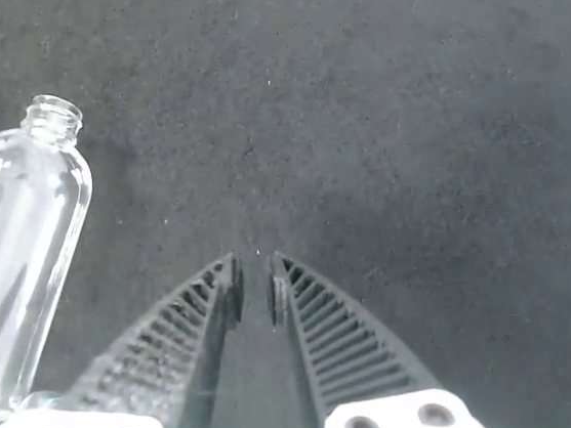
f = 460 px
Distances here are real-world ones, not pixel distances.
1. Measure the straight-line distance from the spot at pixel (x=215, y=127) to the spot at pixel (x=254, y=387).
4.2 in
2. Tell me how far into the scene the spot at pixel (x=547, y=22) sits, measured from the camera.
8.4 in
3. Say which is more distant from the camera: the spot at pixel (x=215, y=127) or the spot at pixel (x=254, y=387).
the spot at pixel (x=215, y=127)
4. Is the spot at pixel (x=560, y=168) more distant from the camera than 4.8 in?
yes
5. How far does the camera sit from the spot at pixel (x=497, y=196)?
7.6 in
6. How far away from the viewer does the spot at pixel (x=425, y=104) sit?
8.0 in
